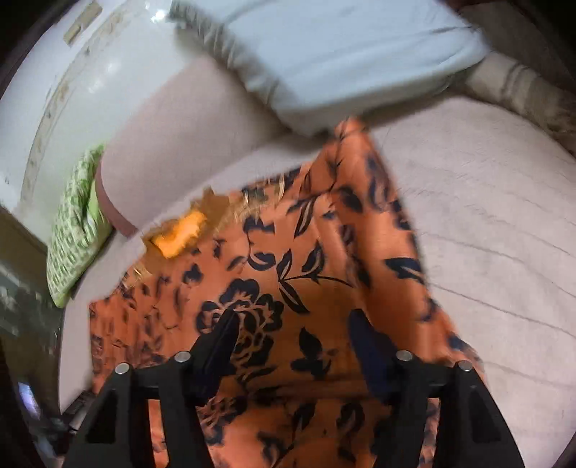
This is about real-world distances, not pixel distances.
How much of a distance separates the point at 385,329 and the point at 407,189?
13.0 centimetres

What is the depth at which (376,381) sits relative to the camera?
64mm

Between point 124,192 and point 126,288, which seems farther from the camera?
point 124,192

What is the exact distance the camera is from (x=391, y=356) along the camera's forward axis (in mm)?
69

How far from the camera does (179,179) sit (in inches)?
14.63

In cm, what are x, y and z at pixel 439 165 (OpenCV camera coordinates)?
(14.8, -8.3, 17.1)

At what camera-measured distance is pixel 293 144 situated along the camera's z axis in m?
0.31

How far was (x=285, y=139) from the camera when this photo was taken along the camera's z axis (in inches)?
12.98

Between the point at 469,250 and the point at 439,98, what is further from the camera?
the point at 439,98

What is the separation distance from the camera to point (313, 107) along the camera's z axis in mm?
198

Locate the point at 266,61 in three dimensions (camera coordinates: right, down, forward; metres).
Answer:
(-0.025, -0.205, 0.177)

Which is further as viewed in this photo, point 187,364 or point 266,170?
point 266,170

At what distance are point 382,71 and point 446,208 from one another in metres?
0.17

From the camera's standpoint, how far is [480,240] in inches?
4.80

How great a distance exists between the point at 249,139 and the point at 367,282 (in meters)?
0.32

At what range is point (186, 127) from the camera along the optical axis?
1.044ft

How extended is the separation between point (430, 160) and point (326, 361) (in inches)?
8.12
